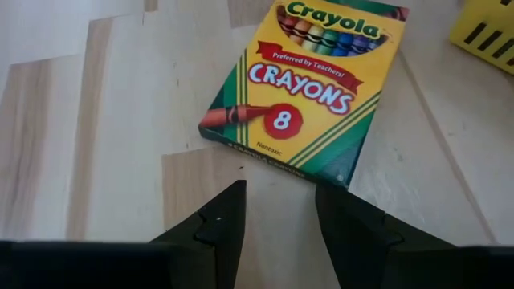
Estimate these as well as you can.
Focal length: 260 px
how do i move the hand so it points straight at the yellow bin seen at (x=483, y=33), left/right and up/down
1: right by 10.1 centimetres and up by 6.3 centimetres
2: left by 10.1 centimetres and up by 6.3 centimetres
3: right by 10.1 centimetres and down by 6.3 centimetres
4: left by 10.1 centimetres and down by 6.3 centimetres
1: right by 10.1 centimetres and up by 6.3 centimetres
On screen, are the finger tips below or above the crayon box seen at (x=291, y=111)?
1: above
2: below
2: below
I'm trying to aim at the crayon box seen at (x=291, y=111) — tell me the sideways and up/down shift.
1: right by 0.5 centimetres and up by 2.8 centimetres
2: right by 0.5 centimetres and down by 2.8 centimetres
1: right by 0.5 centimetres and up by 2.8 centimetres
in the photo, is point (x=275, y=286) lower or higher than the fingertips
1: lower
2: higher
1: lower
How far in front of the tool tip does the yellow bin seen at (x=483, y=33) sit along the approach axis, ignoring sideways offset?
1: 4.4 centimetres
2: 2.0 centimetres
1: 4.4 centimetres
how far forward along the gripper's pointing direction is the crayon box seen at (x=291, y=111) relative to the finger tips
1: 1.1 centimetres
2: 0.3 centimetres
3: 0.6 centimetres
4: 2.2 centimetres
4: 2.2 centimetres
